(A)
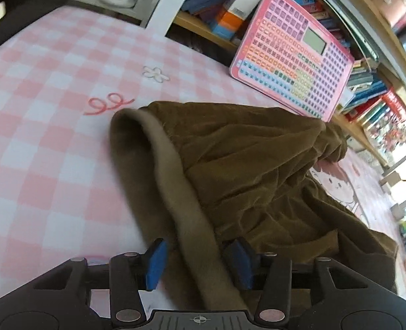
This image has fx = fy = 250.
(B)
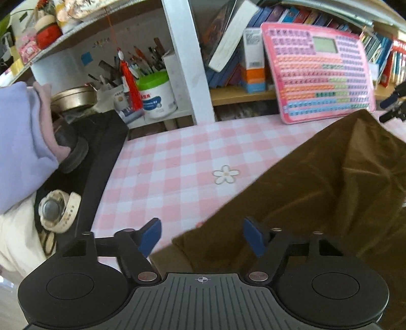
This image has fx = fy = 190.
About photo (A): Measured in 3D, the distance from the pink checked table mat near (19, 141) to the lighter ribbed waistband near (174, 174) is 5.1 inches.
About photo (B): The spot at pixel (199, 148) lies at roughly 13.0 inches from the camera.
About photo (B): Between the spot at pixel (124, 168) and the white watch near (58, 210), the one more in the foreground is the white watch near (58, 210).
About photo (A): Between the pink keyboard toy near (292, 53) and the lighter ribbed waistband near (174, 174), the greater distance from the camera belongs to the pink keyboard toy.
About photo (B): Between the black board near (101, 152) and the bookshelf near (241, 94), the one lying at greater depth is the bookshelf.
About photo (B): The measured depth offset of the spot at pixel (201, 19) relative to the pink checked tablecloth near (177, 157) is 4.0 inches.
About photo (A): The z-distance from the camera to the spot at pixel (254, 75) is 17.2 inches.
